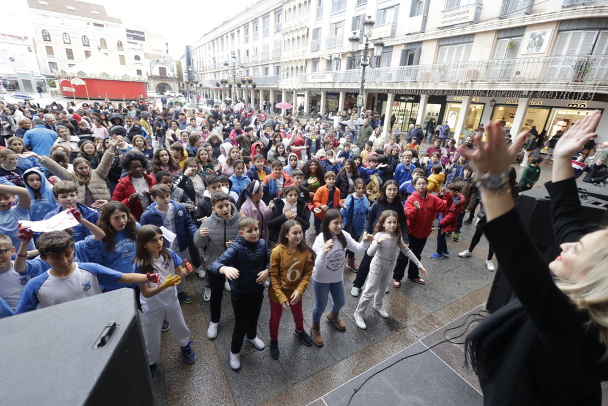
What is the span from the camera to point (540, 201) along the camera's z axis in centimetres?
349

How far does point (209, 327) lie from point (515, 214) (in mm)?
3805

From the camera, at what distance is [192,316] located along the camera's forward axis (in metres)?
4.11

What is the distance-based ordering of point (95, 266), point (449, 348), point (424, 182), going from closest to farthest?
1. point (95, 266)
2. point (449, 348)
3. point (424, 182)

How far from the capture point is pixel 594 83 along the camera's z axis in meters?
12.2

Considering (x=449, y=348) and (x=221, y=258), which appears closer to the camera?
(x=221, y=258)

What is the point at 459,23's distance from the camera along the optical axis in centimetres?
1742

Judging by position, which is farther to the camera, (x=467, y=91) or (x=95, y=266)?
(x=467, y=91)

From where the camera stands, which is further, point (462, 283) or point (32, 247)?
point (462, 283)

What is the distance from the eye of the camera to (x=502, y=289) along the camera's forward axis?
409cm

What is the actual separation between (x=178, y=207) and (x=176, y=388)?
233 centimetres

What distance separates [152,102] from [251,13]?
21035 millimetres

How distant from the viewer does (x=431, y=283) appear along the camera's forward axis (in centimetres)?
507

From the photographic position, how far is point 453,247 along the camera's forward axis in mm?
6441

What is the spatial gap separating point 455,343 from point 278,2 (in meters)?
43.9

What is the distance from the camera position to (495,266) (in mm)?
5750

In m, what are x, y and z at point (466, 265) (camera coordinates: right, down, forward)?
(3.36, 1.29, 5.73)

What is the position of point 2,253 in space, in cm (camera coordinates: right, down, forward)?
(-277, 46, 255)

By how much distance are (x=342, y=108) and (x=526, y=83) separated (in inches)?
614

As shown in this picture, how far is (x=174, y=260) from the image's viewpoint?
130 inches

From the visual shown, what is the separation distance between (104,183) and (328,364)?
4.71 meters

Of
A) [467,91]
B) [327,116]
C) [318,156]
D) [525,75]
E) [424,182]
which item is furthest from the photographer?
[327,116]

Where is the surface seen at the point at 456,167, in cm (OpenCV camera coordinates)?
(408, -94, 743)
